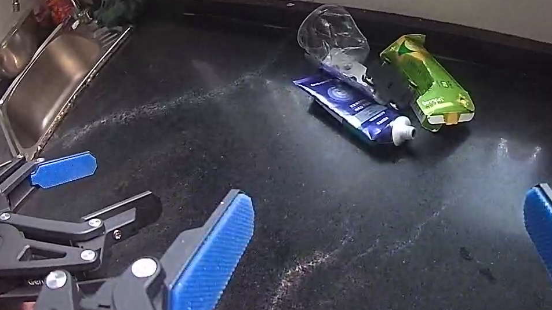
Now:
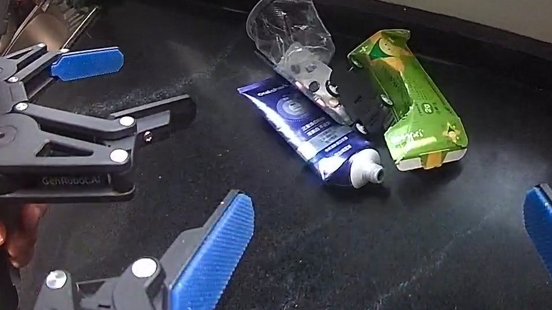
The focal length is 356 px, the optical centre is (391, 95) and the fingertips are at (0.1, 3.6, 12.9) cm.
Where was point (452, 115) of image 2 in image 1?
[462, 90]
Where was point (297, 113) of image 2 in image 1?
[344, 97]
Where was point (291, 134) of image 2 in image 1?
[340, 111]
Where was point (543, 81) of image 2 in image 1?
[528, 68]
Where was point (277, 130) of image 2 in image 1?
[328, 109]
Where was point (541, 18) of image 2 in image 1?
[523, 21]
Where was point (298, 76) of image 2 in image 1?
[340, 72]
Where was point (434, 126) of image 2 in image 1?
[450, 95]
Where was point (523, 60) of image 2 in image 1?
[513, 55]
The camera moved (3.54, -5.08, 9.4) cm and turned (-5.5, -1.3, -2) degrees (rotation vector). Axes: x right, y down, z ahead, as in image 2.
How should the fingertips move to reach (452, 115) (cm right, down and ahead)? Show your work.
In image 1: (462, 90)
Lens distortion: small
Without the rotation = (462, 90) rotated by (5.5, 1.3, 2) degrees = (472, 58)
Parallax in y = 58 - 115 = -57 px
Pixels from centre = 58 - 95 = -37 px
Depth = (focal length * move down - pixels from centre * move ahead) / parallax = (356 * (-5.08) - (-37) * 9.4) / (-57) = (-1808.48 - (-347.8)) / (-57) = -1460.68 / (-57) = 25.6 cm
Right of the camera = (x - centre x) * depth / focal length = (452 - 391) * 25.6 / 356 = 4.4 cm
Down from the camera = (y - centre y) * depth / focal length = (115 - 95) * 25.6 / 356 = 1.4 cm
From the fingertips = (right, down, depth) - fingertips = (4.4, 1.4, 25.6) - (0.1, 3.6, 12.9) = (4.3, -2.2, 12.7) cm
Is that point where the fingertips would close? no
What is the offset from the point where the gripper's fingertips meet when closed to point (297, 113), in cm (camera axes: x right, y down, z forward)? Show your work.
In image 1: (344, 97)
Lens distortion: small
Without the rotation = (344, 97) rotated by (5.5, 1.3, 2) degrees = (353, 61)
Parallax in x = 353 - 297 = 56 px
Pixels from centre = 353 - 391 = -38 px
Depth = (focal length * move right - pixels from centre * move ahead) / parallax = (356 * 3.54 - (-38) * 9.4) / 56 = (1260.24 - (-357.2)) / 56 = 1617.44 / 56 = 28.9 cm
Right of the camera ~ -7.9 cm
Down from the camera ~ 1.5 cm
From the fingertips = (right, down, depth) - fingertips = (-7.9, 1.5, 28.9) - (0.1, 3.6, 12.9) = (-8.0, -2.1, 16.0) cm
Is that point where the fingertips would close? no
